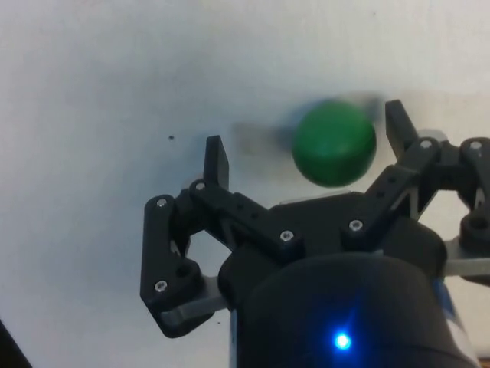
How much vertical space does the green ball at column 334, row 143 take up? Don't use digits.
two inches
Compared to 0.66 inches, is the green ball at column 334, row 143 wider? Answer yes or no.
yes
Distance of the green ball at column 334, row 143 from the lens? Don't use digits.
eight inches
